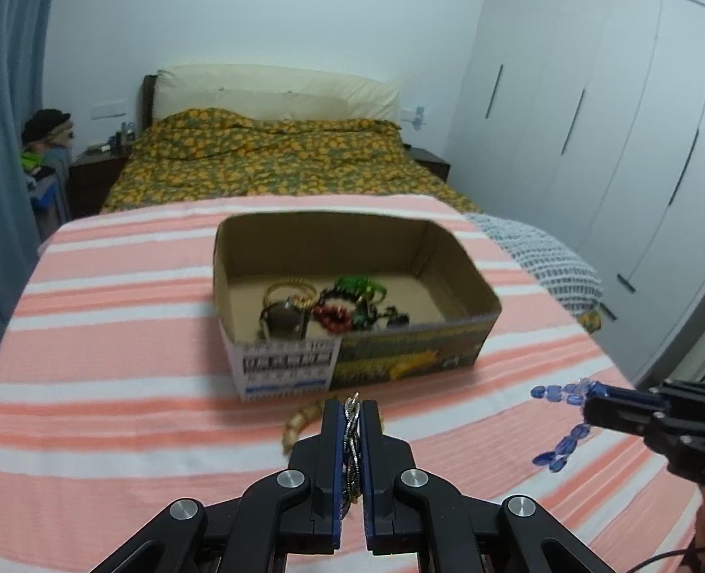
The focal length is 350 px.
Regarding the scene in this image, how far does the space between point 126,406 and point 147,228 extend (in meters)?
0.357

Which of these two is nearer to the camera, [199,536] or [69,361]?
[199,536]

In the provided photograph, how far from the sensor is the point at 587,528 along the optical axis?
229 millimetres

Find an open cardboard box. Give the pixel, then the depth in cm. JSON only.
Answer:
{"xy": [356, 343], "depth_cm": 29.4}

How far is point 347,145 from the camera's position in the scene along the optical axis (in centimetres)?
201.7

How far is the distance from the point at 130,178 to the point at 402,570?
176.5cm

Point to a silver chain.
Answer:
(351, 444)

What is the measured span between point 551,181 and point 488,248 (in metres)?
1.676

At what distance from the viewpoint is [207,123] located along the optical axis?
5.515 feet

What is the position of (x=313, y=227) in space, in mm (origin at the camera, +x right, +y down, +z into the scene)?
(-49, -76, 435)

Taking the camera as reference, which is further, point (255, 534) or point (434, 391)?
point (434, 391)

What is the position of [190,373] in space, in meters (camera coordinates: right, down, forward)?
(-0.162, 0.084, 0.311)

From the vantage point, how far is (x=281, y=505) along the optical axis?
67 mm

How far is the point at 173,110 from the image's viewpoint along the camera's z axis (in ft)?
5.564

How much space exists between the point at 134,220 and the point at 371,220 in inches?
16.75

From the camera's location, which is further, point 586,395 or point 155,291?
point 155,291

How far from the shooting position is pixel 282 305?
0.358 meters

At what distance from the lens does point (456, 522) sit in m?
0.059

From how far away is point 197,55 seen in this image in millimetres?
1678
